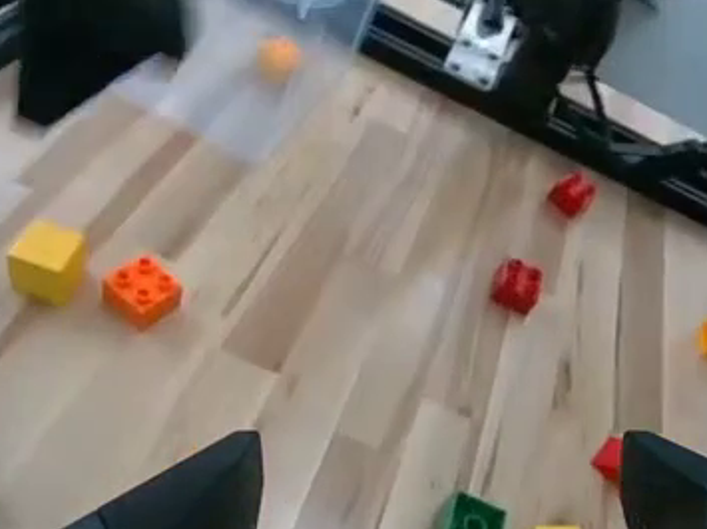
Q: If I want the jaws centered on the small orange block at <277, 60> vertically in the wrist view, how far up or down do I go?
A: Up by 9.0 centimeters
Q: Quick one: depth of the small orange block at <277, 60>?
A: 41.1 centimeters
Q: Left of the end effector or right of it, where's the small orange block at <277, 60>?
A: Left
